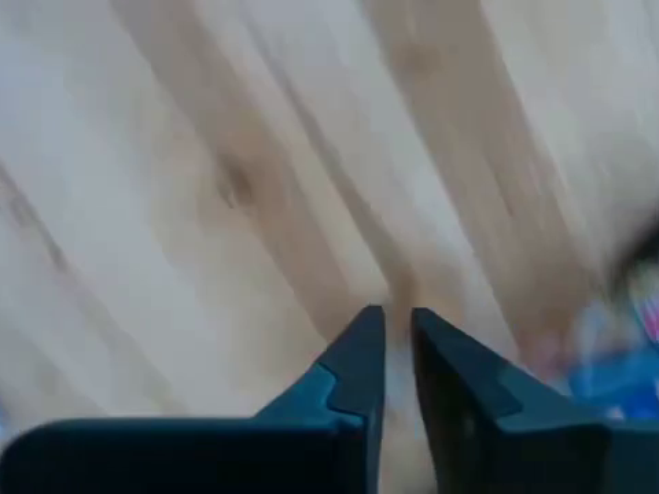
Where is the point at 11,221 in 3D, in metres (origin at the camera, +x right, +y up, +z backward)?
(-0.147, 0.012, -0.215)

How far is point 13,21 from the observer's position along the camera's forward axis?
186 mm

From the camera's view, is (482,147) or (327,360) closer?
(327,360)

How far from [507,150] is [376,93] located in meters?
0.063

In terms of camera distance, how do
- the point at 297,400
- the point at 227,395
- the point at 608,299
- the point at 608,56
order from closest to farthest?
the point at 297,400 → the point at 608,56 → the point at 608,299 → the point at 227,395

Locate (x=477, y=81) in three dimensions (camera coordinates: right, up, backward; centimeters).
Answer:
(6.3, 7.0, -18.6)

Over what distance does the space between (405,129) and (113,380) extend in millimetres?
200

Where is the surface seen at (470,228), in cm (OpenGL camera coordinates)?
(6.7, 0.9, -20.8)

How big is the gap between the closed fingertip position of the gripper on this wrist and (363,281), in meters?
0.111

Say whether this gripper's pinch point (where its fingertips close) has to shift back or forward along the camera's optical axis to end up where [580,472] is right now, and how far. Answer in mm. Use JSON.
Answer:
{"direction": "back", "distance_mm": 70}

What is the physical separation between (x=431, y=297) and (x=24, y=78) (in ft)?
0.670

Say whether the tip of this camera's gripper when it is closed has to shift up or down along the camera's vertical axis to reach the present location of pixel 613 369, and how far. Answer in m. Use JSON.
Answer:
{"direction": "down", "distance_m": 0.035}

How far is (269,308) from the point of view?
0.227 m

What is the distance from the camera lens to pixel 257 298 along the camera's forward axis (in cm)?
22.5

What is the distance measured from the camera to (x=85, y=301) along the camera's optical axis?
22.9 centimetres

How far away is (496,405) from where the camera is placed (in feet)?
0.195

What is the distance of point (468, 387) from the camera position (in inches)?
2.57

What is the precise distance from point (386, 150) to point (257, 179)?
0.059m

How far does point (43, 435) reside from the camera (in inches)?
1.44

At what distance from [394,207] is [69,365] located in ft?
0.623

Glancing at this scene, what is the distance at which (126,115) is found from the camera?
197 millimetres

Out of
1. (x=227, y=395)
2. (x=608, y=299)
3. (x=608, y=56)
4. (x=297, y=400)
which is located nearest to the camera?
(x=297, y=400)

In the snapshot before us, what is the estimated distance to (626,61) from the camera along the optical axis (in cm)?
18.0

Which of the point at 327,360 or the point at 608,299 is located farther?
the point at 608,299

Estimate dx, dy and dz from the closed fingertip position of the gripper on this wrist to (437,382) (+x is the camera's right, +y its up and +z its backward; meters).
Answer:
(0.003, -0.006, 0.026)

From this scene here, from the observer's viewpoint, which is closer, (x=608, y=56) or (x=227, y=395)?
(x=608, y=56)

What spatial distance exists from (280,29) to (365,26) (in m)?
0.034
